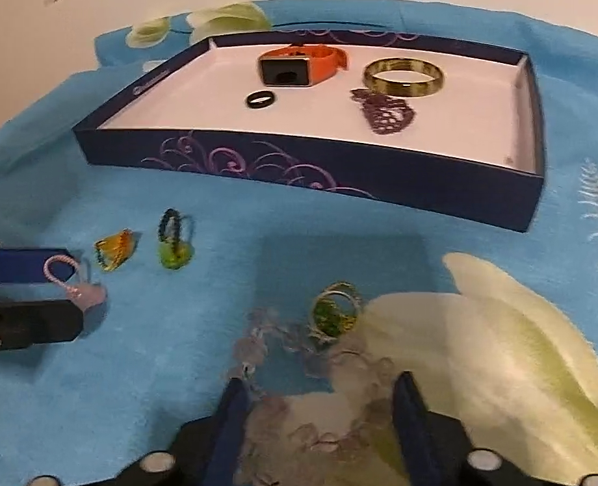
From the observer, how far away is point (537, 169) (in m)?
0.154

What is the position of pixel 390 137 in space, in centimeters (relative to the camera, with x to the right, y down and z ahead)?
(5.3, -6.3, 22.5)

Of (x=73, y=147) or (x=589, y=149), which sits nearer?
(x=589, y=149)

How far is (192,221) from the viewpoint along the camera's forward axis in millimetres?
198

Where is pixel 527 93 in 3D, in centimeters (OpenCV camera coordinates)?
(15.3, -10.7, 22.7)

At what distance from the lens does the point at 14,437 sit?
0.401 ft

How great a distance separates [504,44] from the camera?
30.8 cm

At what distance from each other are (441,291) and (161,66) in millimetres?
306

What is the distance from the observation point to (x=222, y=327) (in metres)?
0.149

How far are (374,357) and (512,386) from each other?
0.049 m

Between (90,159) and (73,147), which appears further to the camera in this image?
(73,147)

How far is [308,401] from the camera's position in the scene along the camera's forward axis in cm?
12.3

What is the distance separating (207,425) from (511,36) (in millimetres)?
392

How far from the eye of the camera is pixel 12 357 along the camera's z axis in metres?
0.153

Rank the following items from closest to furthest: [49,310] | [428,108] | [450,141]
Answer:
1. [49,310]
2. [450,141]
3. [428,108]

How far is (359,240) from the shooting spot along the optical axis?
0.171 meters

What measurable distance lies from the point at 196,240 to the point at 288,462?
114 millimetres
